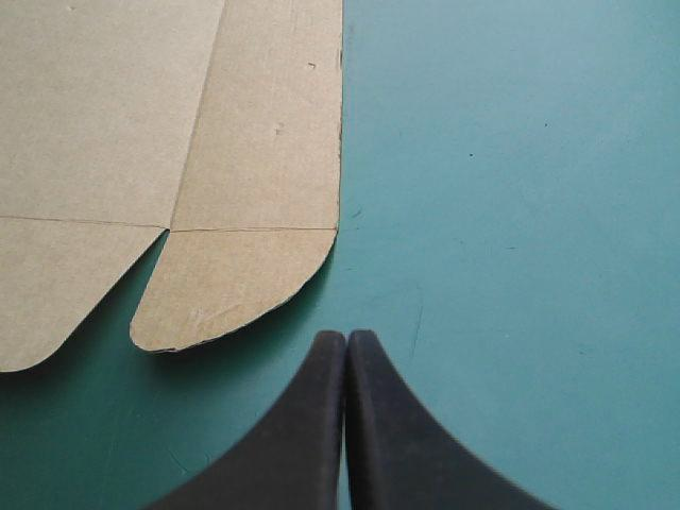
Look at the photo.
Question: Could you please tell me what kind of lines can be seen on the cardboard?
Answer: The cardboard has straight crease or fold lines on it.

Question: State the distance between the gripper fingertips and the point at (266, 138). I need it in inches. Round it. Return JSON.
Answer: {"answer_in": 10}

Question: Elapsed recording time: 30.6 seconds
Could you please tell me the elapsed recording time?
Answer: The elapsed recording time is 30.6 seconds.

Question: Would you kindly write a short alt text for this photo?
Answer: A creased piece of brown cardboard with rounded flaps on a teal surface, with dark gripper jaws at the bottom edge.

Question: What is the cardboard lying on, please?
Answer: The cardboard is lying on a flat teal surface.

